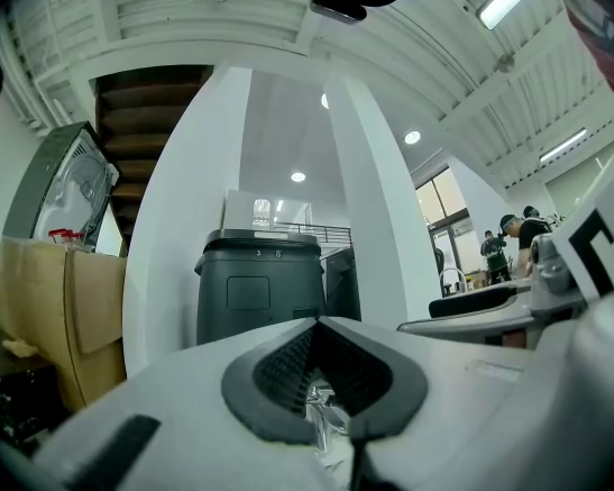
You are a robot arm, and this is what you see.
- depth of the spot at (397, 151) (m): 0.67
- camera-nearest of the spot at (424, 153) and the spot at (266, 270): spot at (266, 270)
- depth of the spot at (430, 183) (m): 4.94
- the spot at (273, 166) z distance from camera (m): 4.97
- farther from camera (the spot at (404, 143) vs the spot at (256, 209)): spot at (404, 143)
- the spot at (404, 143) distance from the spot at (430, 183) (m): 1.92
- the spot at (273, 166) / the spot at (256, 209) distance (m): 3.85
